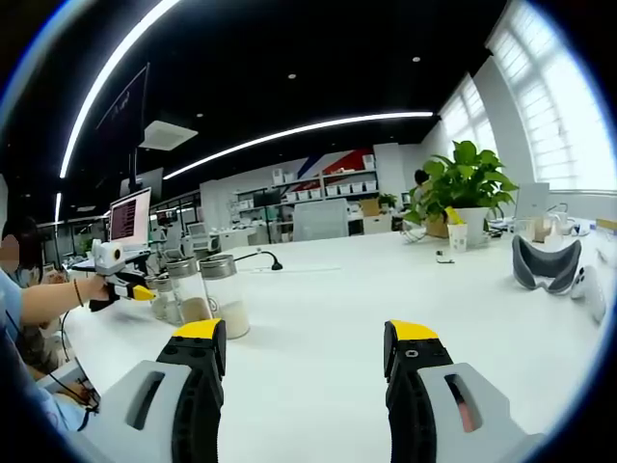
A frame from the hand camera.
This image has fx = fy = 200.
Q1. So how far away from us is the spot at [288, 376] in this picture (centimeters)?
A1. 17.9 centimeters or so.

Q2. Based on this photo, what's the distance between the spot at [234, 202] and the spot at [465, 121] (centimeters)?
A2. Just about 554.5 centimeters.

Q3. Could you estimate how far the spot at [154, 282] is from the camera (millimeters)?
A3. The depth is 294 millimeters.

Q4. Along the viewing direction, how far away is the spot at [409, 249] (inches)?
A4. About 26.3 inches from the camera.

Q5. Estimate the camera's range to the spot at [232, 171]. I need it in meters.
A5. 5.348 meters from the camera.

